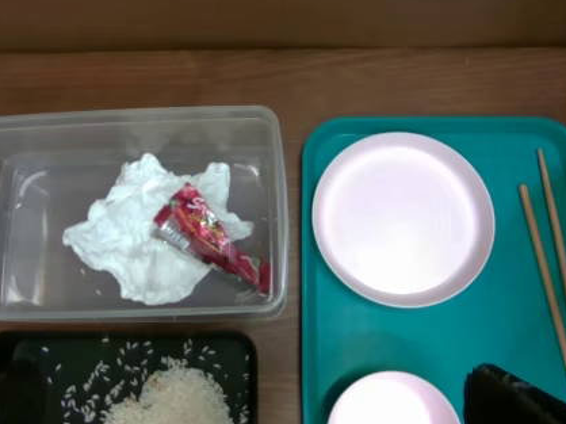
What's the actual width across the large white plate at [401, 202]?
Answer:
Approximately 7.4 in.
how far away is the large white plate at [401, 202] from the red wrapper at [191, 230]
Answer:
Somewhere around 9.0 in.
